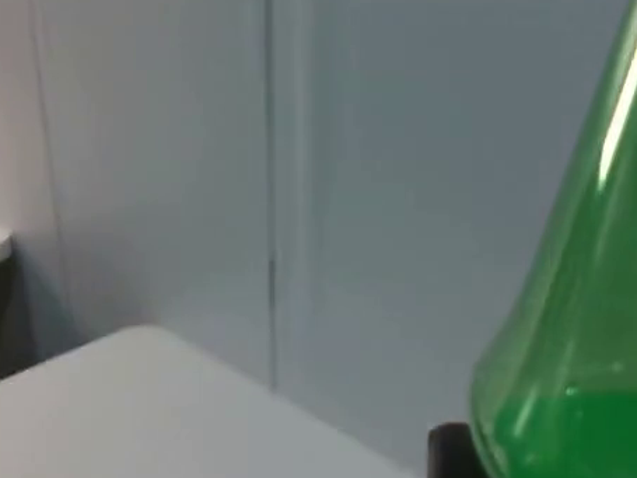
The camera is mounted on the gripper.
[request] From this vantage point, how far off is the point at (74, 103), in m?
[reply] 0.962 m
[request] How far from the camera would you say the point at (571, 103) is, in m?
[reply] 0.535 m
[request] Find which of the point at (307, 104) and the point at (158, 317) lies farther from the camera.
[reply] the point at (158, 317)
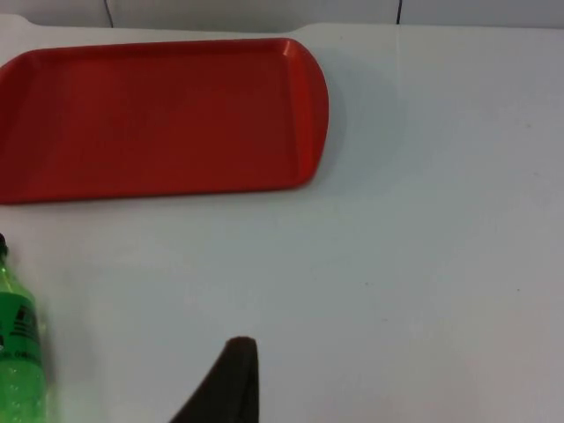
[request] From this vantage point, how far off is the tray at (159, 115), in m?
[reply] 0.608 m
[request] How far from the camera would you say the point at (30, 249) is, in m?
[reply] 0.494 m
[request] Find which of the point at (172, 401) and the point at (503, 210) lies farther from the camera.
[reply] the point at (503, 210)
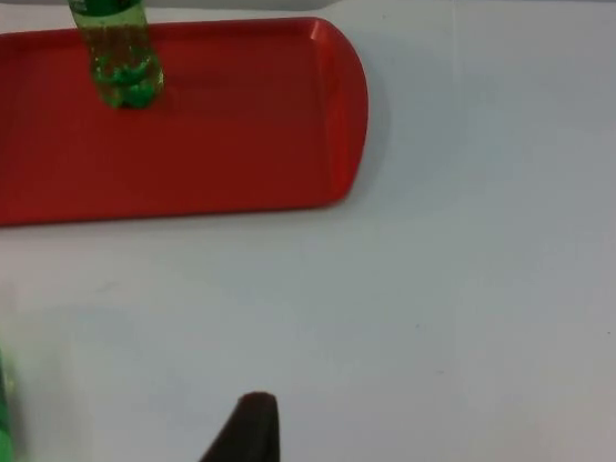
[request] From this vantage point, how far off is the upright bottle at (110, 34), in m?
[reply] 0.566 m
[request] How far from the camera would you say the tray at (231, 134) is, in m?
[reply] 0.592 m
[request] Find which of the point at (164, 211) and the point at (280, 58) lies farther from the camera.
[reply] the point at (280, 58)
